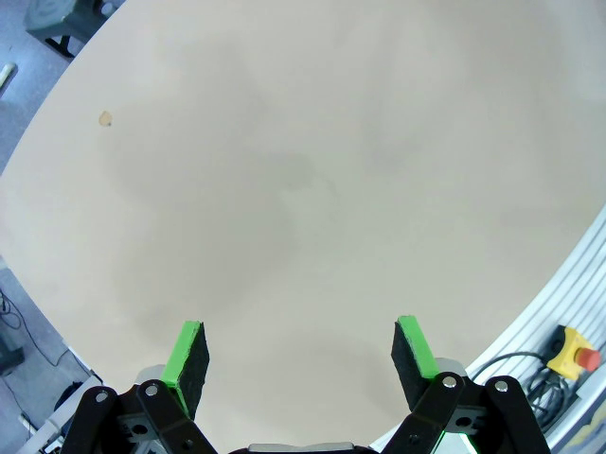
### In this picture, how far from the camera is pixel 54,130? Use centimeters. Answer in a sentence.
Its depth is about 32.2 centimeters.

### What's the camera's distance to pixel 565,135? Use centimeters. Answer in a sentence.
The camera is 31.5 centimeters from pixel 565,135.

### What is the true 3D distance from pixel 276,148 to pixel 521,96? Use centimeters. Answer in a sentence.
That's roughly 28.2 centimeters.

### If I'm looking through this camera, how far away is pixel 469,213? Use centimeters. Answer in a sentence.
The depth is 33.1 centimeters.

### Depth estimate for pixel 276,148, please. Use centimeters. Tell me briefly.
Roughly 32.5 centimeters.

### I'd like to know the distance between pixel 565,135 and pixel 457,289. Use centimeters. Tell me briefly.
roughly 23.5 centimeters

